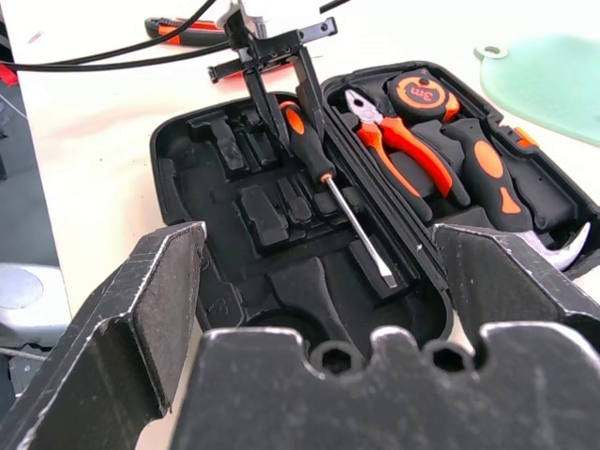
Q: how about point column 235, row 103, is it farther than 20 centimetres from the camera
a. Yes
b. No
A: a. Yes
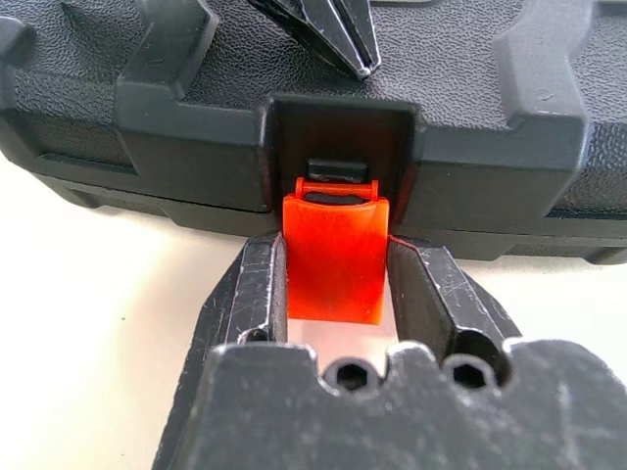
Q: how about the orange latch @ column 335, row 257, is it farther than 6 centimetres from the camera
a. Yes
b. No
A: a. Yes
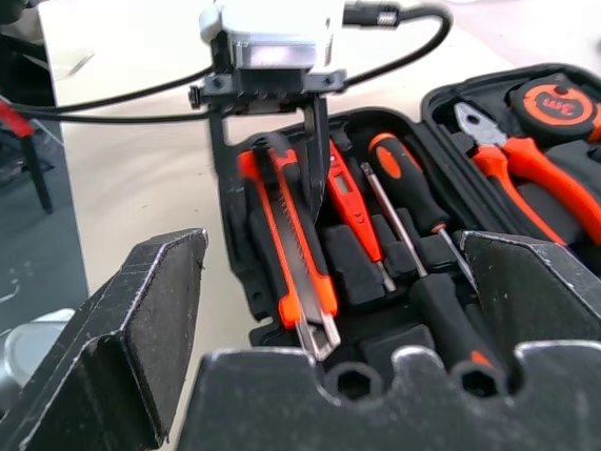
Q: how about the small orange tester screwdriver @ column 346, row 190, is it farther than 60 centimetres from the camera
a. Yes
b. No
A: b. No
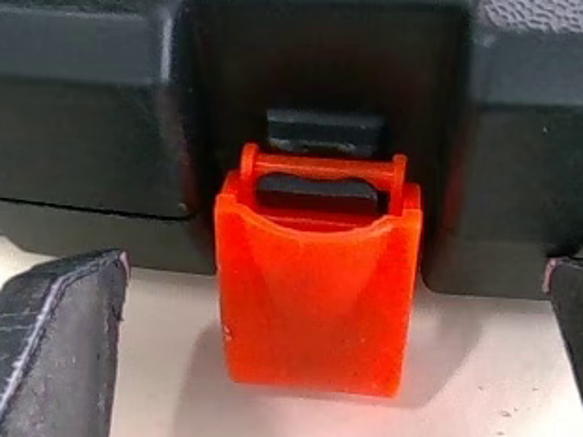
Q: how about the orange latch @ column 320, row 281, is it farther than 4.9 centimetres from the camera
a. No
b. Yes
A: b. Yes
